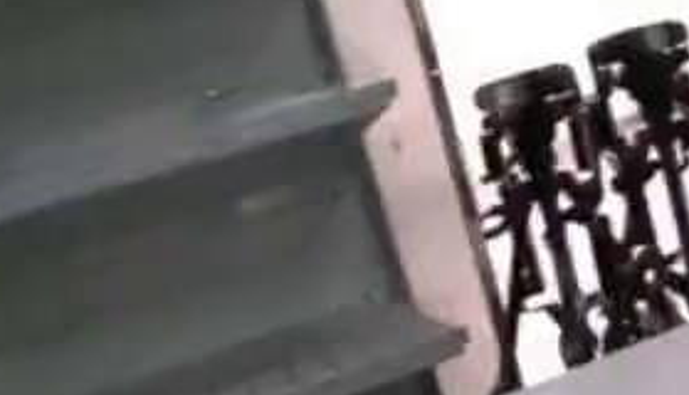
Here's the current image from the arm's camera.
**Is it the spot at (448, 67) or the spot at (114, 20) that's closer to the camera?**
The spot at (114, 20)

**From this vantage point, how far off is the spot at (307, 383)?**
1.1 m

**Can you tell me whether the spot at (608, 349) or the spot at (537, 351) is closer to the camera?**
The spot at (608, 349)

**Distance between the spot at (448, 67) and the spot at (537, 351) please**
0.6 m

